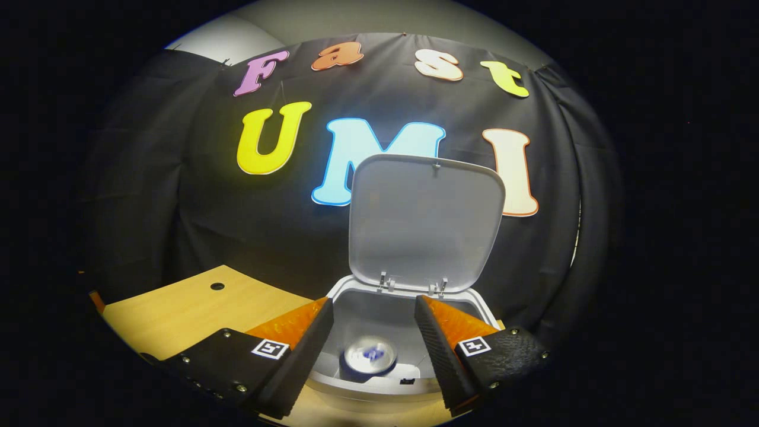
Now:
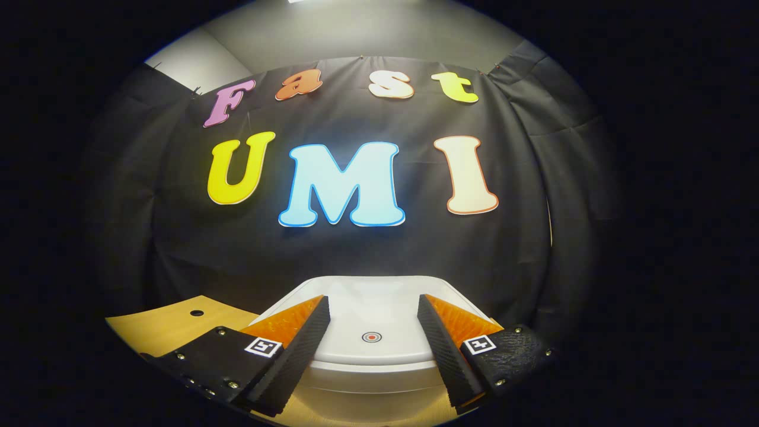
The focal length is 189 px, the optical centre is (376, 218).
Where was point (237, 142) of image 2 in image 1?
[270, 111]
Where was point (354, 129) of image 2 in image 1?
[398, 107]
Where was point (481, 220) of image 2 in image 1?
[518, 224]
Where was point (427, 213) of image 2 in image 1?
hidden
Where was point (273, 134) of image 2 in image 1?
[308, 104]
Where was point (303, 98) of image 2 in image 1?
[343, 69]
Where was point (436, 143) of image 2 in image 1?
[485, 134]
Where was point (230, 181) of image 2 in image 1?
[261, 151]
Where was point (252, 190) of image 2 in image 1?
[285, 161]
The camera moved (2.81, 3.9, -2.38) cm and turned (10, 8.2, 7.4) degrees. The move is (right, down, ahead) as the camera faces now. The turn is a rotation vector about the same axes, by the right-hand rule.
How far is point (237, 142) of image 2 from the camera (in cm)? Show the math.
Same point in image 1: (270, 111)
Lens distortion: too large to triangulate
Estimated depth ≈ 52.8 cm
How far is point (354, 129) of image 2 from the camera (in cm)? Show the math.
Same point in image 1: (398, 107)
Lens distortion: too large to triangulate
Estimated depth ≈ 55.2 cm
